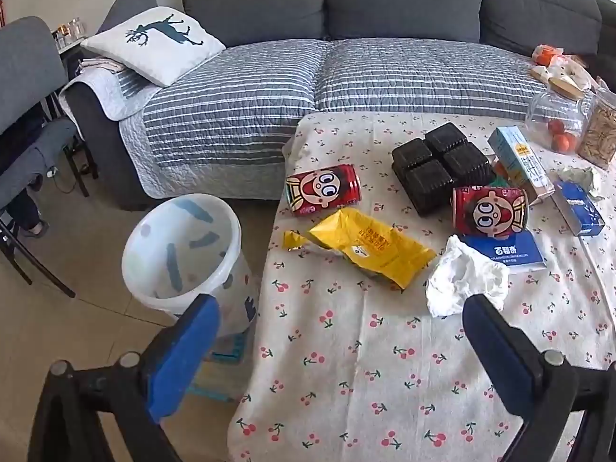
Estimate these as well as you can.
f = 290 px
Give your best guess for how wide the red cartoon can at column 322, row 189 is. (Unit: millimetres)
47 millimetres
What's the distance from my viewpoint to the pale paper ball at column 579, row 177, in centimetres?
34.8 centimetres
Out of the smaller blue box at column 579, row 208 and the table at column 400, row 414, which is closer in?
the table
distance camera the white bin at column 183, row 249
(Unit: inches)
17.9 inches
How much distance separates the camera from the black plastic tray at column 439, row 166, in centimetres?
34.0 centimetres
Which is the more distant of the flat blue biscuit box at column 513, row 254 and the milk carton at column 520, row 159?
the milk carton
